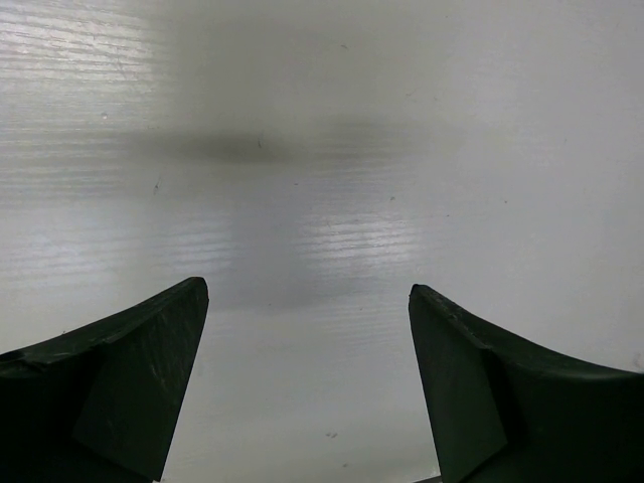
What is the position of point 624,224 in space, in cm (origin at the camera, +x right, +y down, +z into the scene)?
(21.8, -1.5, 28.1)

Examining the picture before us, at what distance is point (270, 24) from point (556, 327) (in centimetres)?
29.7

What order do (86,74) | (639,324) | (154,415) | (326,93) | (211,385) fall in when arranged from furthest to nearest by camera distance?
(639,324)
(211,385)
(326,93)
(86,74)
(154,415)

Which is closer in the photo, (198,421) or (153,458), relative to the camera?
(153,458)

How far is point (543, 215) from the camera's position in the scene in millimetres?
255

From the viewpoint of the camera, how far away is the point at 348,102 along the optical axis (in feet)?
0.616

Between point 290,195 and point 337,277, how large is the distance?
0.189ft

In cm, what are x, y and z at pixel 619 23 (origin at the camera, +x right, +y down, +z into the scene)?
(16.1, -12.0, 21.2)

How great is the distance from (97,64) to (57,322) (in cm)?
12.2

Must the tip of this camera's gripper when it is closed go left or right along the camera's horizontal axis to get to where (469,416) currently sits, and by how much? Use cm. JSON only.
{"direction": "right", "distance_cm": 3.9}

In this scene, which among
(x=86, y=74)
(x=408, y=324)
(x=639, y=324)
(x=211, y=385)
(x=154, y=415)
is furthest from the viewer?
(x=639, y=324)

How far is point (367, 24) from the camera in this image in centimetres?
17.6

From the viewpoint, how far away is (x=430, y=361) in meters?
0.120

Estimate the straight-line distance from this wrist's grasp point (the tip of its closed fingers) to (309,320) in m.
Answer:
0.090

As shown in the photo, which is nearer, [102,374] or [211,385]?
[102,374]

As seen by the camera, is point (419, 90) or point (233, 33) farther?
point (419, 90)

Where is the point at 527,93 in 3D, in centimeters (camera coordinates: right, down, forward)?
(11.2, -8.3, 21.4)

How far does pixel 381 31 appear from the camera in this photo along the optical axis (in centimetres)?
17.9

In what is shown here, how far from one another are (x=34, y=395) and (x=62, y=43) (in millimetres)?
141

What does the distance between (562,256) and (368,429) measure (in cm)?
18.8

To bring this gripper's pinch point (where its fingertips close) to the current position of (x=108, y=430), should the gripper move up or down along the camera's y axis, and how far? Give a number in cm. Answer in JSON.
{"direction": "down", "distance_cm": 2.3}

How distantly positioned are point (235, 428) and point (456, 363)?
202mm

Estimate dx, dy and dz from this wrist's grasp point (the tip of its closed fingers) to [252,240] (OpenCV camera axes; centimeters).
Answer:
(-3.0, -1.9, 5.4)

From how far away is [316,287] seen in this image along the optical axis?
0.744 ft

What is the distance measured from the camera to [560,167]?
24.2 cm

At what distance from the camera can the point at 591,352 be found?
1.106 feet

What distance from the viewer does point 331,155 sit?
19.6 centimetres
